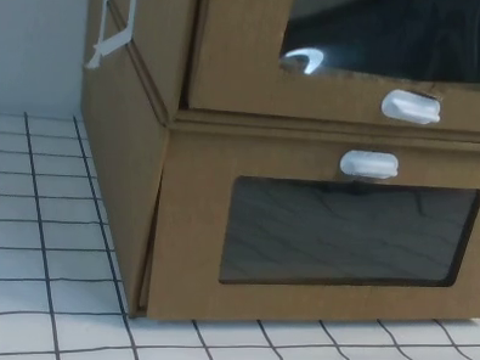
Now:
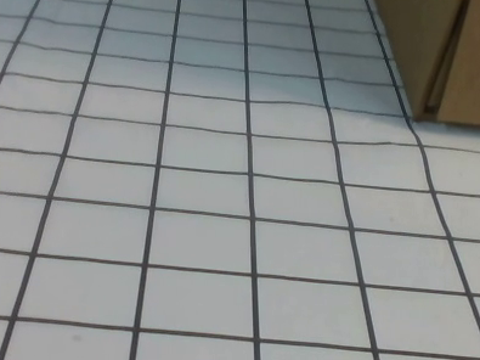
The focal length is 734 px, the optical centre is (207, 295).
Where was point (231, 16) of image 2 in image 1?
out of view
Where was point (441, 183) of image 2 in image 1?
out of view
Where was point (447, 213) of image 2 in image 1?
out of view
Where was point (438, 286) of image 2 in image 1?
out of view
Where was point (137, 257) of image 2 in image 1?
out of view
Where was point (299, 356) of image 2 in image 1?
out of view
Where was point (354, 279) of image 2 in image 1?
out of view
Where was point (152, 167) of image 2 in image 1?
out of view
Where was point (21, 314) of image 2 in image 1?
out of view
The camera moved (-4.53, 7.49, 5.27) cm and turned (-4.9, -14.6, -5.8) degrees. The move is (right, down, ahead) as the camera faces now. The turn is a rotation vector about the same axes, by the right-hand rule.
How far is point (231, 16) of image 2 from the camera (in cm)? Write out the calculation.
In image 1: out of view, so can't triangulate
Depth ≈ 50.4 cm
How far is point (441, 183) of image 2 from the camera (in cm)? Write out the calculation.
In image 1: out of view, so can't triangulate
Depth ≈ 38.0 cm
